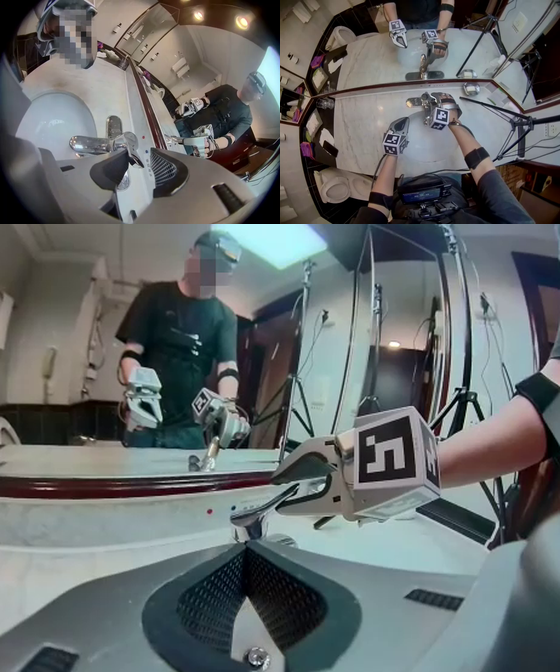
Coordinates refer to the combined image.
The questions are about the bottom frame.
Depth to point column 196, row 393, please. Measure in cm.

77.3 centimeters

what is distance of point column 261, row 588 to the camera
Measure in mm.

87 millimeters

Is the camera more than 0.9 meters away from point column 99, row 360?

yes

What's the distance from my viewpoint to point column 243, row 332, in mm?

1649 millimeters

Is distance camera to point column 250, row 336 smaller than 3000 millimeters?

yes

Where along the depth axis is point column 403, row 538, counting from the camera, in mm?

476 millimeters

